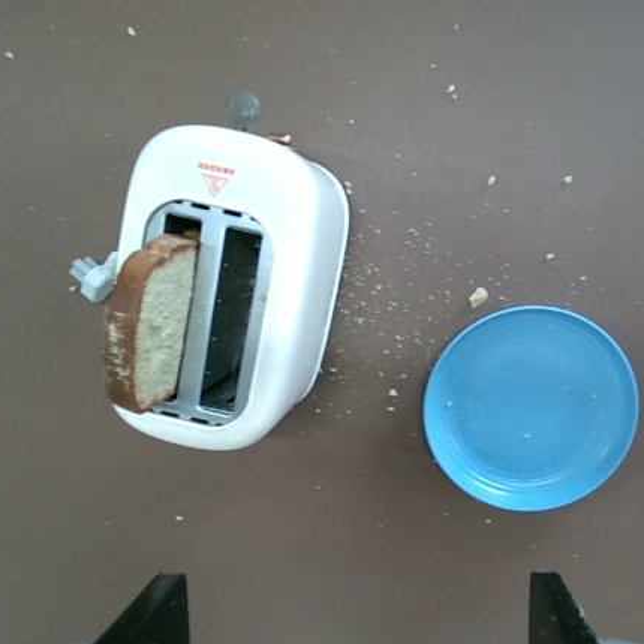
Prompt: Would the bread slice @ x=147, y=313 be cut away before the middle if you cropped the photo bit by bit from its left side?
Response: Yes

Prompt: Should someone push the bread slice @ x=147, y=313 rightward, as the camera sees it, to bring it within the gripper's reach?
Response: Yes

